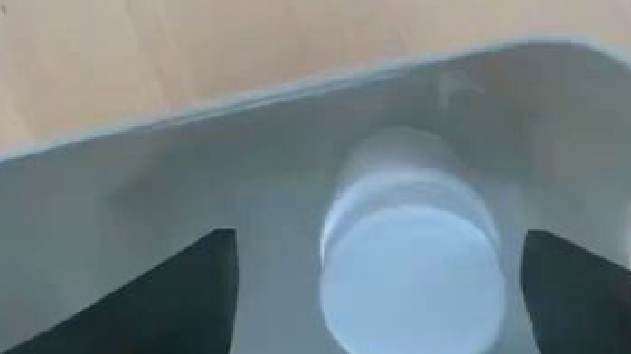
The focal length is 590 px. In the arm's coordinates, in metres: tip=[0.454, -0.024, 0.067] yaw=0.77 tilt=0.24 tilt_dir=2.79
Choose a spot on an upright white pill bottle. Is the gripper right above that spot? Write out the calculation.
Upright white pill bottle: pixel (411, 275)
Spot straight below the gripper: (382, 275)
Error right in the picture ≈ 0.005 m
Error up in the picture ≈ 0.001 m
Picture right, in the arm's axes = (cos(yaw), sin(yaw)) = (cos(0.77), sin(0.77)) = (0.718, 0.696)
Picture up, in the arm's axes = (-sin(yaw), cos(yaw)) = (-0.696, 0.718)
Move = error right × picture right + error up × picture up = 0.005 × (0.718, 0.696) + 0.001 × (-0.696, 0.718) = (0.003, 0.004) m
New position = tip + move = (0.454, -0.024) + (0.003, 0.004) = (0.457, -0.020) m
Length of the move = √(0.003² + 0.004²) = 0.005 m
Lined up (within 0.02 m)? 0.005 < 0.02, so yes
